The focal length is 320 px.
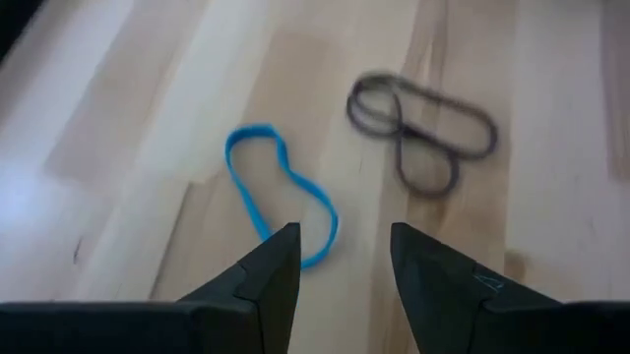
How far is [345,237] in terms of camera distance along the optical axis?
140 millimetres

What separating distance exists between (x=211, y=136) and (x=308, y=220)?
6.5 centimetres

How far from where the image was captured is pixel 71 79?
0.559ft

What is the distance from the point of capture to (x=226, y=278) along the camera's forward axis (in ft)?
0.220

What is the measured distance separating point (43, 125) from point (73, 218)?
0.056 metres

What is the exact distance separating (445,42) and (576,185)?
96mm

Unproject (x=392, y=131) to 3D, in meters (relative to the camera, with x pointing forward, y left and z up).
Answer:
(0.155, -0.036, 0.024)

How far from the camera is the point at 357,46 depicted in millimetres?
173

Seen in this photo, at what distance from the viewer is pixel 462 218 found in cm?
14.2

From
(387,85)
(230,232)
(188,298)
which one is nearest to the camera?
(188,298)

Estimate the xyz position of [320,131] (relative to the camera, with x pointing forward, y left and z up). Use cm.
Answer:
(15.7, -0.1, 2.4)

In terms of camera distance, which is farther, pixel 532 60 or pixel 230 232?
pixel 532 60

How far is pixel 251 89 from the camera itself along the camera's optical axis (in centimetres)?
16.6

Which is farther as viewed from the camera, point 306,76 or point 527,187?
point 306,76

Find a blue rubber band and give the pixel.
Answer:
[280, 204]

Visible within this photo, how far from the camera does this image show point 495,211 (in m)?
0.142

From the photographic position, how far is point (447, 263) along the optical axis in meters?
0.075

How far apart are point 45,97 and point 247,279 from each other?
0.577 feet
